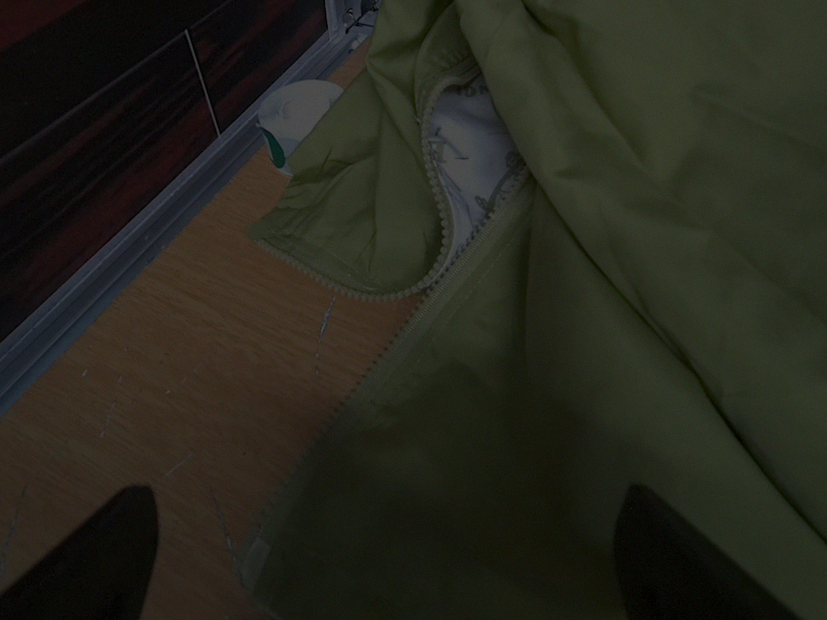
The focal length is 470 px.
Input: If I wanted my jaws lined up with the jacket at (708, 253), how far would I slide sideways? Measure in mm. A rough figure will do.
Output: right: 102 millimeters
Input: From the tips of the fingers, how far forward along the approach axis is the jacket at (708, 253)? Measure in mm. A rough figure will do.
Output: 67 millimeters
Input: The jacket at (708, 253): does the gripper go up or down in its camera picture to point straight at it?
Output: up
